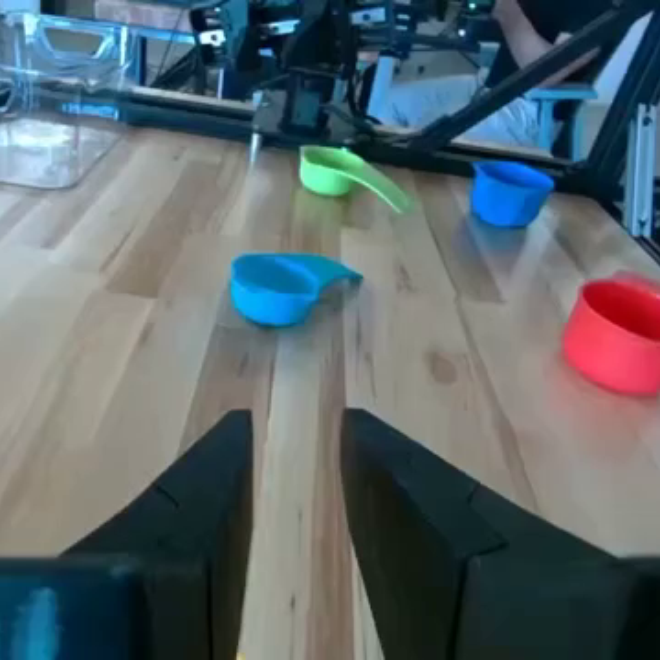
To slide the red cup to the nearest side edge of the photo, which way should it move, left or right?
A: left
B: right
B
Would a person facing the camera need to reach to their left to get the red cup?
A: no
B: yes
B
